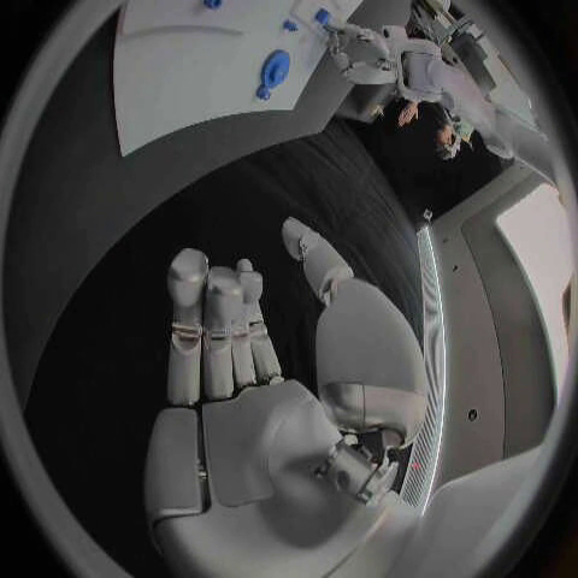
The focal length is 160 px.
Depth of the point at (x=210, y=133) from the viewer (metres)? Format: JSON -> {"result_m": 0.205}
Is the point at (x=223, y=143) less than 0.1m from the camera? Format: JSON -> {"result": false}
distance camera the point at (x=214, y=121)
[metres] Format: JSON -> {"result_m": 0.191}
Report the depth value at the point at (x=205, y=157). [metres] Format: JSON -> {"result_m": 0.242}
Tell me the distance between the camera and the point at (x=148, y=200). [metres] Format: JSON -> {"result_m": 0.190}
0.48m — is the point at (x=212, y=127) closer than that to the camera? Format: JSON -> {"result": true}
